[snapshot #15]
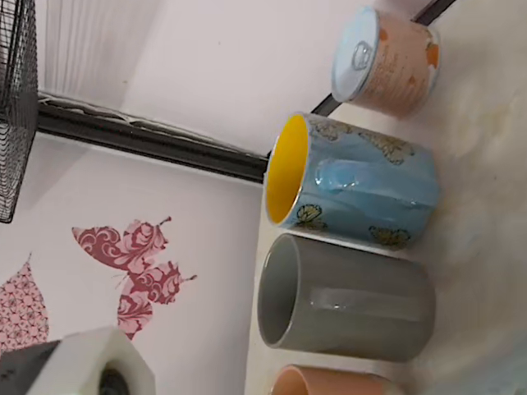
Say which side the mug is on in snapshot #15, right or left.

right

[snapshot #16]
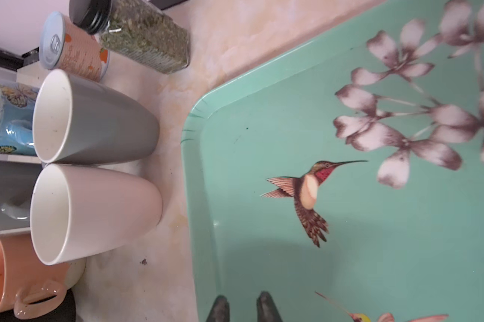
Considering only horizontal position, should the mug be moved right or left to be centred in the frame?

right

